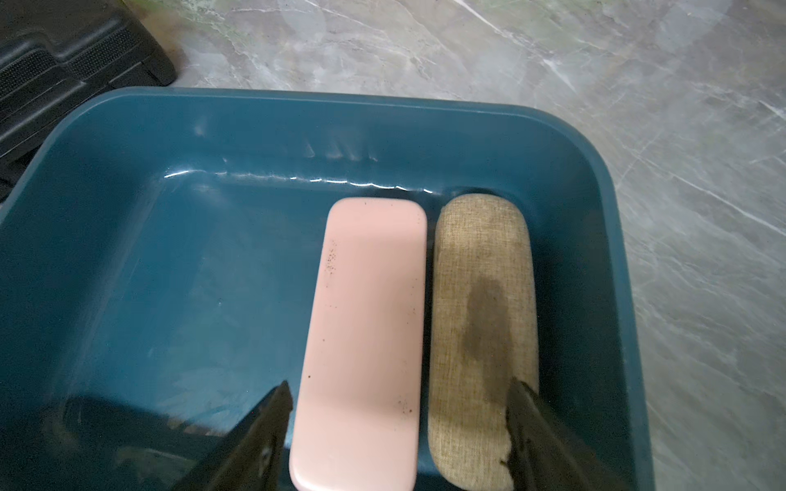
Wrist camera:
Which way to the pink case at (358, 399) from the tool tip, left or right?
left
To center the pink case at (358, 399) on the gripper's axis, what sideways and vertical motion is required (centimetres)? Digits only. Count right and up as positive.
-1.9, -5.3
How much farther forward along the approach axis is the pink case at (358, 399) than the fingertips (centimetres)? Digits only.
3.9
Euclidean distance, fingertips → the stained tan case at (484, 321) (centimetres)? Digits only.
8.2
